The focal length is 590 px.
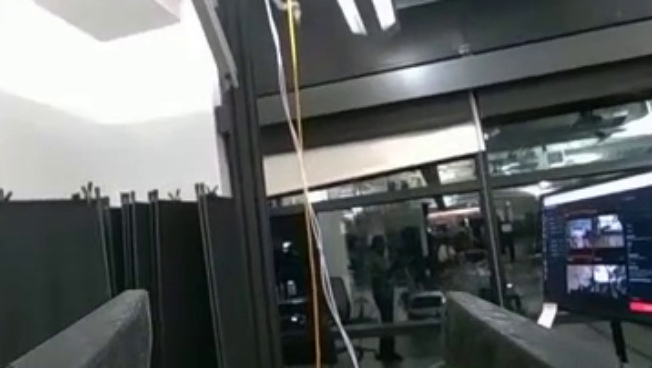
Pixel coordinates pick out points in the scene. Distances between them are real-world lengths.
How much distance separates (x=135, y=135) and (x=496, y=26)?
2.173 metres

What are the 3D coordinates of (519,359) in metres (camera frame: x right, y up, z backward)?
(0.026, -0.024, -0.082)

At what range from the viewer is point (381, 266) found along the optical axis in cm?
366.3

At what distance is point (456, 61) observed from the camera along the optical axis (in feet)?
11.658

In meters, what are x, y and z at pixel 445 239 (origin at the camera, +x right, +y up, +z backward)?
(0.695, -0.335, -3.619)

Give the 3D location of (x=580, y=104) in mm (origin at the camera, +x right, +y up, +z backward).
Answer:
(1422, 444, -3565)

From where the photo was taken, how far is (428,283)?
3.615 meters

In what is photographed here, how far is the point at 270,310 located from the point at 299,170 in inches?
110.81

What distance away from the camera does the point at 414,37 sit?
11.801ft

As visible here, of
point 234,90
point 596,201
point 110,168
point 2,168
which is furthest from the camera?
point 110,168

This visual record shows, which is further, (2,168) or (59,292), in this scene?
(2,168)

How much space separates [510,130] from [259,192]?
3.054 m

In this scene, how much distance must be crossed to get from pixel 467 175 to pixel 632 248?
233.3 centimetres

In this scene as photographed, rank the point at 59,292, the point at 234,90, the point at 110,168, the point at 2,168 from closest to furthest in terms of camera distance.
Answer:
the point at 234,90 < the point at 59,292 < the point at 2,168 < the point at 110,168

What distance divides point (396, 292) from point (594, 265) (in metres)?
2.255

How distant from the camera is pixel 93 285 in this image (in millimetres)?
2523

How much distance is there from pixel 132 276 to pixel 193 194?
70.9 centimetres

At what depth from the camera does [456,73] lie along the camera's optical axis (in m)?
3.547

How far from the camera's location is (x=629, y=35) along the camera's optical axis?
3431 millimetres

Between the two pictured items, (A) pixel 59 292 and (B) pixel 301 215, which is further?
(B) pixel 301 215

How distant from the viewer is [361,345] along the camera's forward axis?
3.620m

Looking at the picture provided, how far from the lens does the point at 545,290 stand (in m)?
1.688

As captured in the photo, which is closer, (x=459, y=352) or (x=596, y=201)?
(x=459, y=352)
